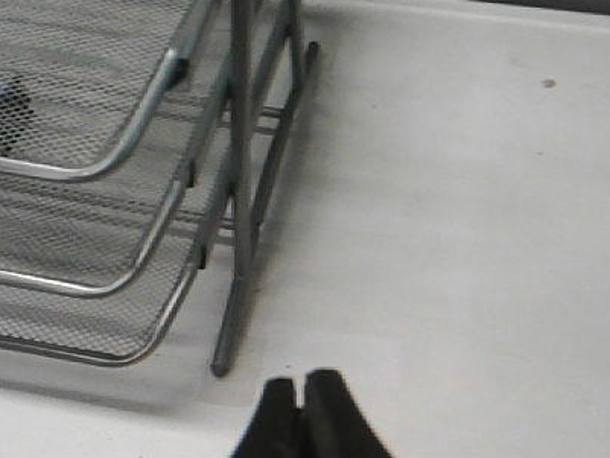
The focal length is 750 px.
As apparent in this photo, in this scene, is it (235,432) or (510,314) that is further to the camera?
(510,314)

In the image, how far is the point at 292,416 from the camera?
9.7cm

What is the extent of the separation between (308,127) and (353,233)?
98mm

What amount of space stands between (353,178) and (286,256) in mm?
77

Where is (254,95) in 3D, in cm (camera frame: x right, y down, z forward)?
(-2.9, -7.8, 43.5)

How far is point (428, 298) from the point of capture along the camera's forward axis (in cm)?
43.4

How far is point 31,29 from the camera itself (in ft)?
1.12

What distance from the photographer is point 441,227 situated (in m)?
0.47

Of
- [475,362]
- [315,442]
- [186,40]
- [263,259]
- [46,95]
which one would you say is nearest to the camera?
[315,442]

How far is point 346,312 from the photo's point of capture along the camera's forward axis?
42.8cm

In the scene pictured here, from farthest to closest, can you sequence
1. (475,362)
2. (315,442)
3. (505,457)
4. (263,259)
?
(263,259)
(475,362)
(505,457)
(315,442)

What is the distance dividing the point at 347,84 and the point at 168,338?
0.24m

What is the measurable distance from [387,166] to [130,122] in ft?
0.84

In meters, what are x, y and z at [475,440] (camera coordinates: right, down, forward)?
(0.086, 0.107, 0.381)

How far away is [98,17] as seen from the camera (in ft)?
1.10

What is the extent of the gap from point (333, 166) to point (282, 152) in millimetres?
39

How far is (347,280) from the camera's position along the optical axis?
44.3 cm

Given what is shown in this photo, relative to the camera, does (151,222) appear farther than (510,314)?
No

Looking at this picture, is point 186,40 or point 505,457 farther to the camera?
point 505,457

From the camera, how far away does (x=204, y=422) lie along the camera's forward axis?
0.39 m

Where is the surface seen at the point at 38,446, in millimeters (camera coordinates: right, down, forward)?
(-134, 109, 378)

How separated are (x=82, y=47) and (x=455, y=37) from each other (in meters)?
0.34

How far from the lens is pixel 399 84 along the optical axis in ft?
1.80
